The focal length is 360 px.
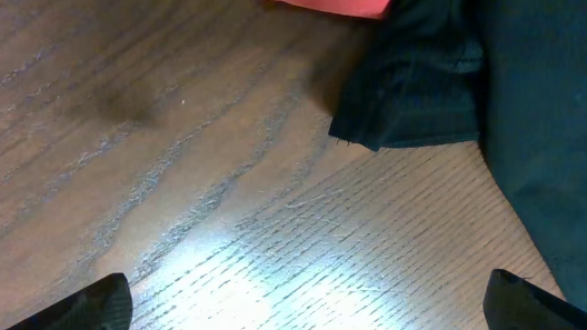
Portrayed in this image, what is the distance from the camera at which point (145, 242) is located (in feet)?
0.529

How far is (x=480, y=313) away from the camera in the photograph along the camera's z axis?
0.198m

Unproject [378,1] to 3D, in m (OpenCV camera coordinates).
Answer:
(0.034, -0.064, 0.141)

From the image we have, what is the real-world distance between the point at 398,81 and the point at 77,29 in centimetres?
12.6

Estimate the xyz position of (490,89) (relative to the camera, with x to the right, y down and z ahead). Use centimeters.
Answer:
(8.4, -3.2, 15.0)

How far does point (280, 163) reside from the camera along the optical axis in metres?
0.164

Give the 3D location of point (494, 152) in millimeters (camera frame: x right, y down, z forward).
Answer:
(96, -6, 168)

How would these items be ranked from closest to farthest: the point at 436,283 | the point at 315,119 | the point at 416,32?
the point at 416,32
the point at 315,119
the point at 436,283

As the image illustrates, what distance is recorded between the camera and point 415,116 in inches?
6.17

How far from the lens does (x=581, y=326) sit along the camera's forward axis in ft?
0.204

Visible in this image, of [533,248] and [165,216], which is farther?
[533,248]

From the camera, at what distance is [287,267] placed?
0.570ft

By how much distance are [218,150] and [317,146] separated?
4.4cm

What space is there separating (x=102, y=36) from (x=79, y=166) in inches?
2.10

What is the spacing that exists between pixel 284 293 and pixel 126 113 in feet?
0.357

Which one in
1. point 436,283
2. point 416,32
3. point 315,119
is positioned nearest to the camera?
point 416,32

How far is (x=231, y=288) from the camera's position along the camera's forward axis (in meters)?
0.171

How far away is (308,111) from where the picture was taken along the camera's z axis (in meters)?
0.161

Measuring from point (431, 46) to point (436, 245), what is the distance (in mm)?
101

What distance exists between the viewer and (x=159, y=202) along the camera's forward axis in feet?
0.522

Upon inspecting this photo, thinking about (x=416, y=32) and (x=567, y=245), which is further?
(x=567, y=245)

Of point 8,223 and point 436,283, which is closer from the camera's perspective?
point 8,223

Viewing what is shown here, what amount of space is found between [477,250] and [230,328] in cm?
13.4
